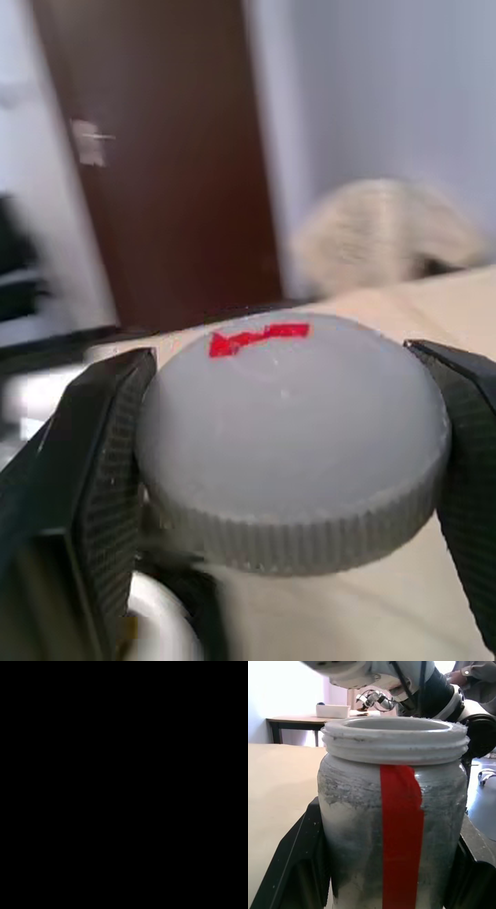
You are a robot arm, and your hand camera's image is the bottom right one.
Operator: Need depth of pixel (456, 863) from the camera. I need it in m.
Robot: It's roughly 0.064 m from the lens.
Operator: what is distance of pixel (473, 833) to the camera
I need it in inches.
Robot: About 2.6 in from the camera.
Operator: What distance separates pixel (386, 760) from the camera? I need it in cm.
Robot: 5.4 cm from the camera.
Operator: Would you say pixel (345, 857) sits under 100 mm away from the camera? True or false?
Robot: True
